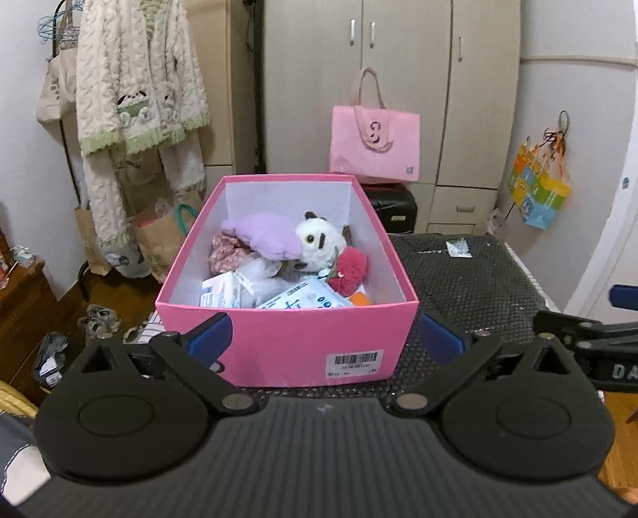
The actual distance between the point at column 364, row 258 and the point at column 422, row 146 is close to 91.7 centimetres.
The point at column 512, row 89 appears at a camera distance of 95.0 centimetres.
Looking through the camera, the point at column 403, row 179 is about 99.7 centimetres away.
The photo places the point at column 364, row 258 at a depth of 36.8 centimetres.
